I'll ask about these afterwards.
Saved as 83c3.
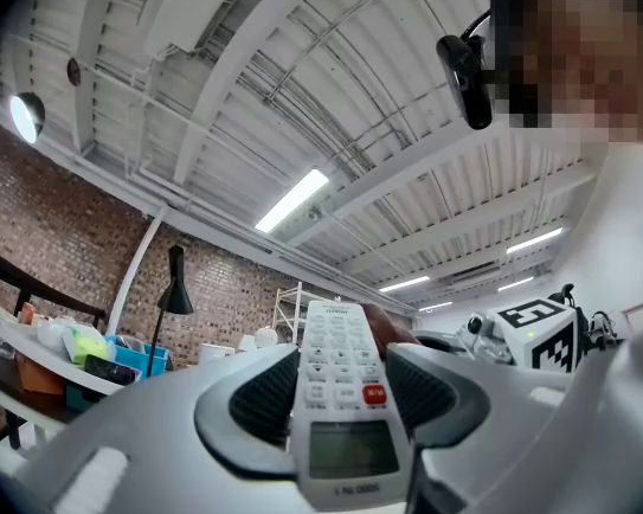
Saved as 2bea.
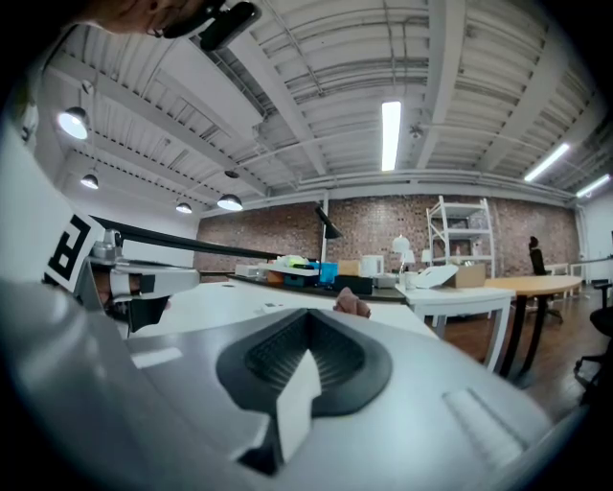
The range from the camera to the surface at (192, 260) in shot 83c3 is 227 centimeters.
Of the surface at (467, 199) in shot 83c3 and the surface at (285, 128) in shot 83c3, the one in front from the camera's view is the surface at (285, 128) in shot 83c3.
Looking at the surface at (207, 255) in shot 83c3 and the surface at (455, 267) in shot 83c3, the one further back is the surface at (455, 267) in shot 83c3.
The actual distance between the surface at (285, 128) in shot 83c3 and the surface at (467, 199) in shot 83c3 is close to 271 centimeters.
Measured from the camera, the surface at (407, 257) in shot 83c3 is 377 centimeters away.
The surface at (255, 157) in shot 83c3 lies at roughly 198 centimeters from the camera.
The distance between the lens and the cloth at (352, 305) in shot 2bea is 27 centimeters.
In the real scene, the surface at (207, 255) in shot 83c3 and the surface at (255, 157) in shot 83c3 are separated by 154 centimeters, point to point.
